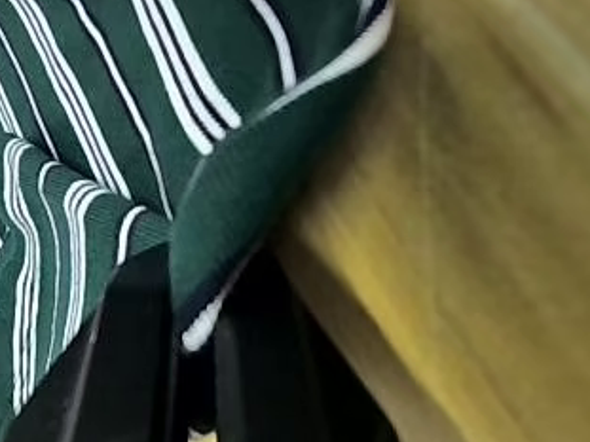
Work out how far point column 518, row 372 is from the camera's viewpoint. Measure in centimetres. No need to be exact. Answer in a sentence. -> Measured from the camera, point column 518, row 372 is 8 cm away.
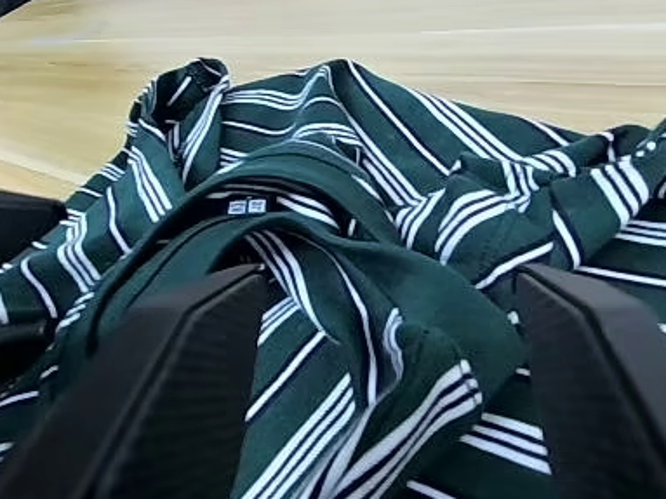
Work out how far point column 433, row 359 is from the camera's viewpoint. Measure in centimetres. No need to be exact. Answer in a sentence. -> Measured from the camera, point column 433, row 359 is 12 cm away.
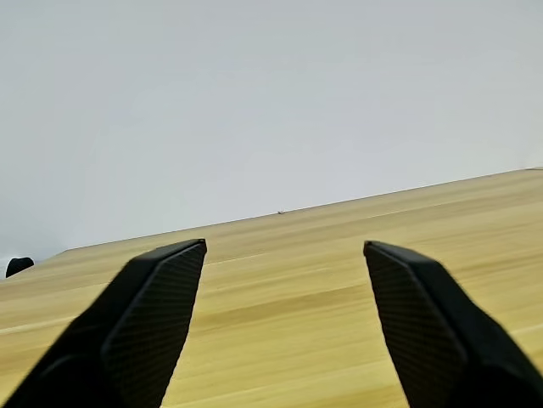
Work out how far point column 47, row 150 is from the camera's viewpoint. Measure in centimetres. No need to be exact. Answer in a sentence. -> Measured from the camera, point column 47, row 150 is 68 cm away.
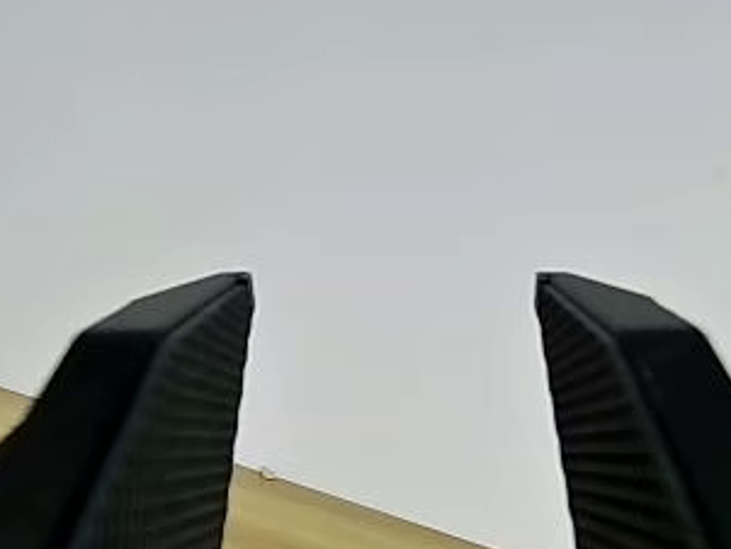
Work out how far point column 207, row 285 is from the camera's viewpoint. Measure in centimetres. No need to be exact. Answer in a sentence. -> Measured from the camera, point column 207, row 285 is 9 cm away.
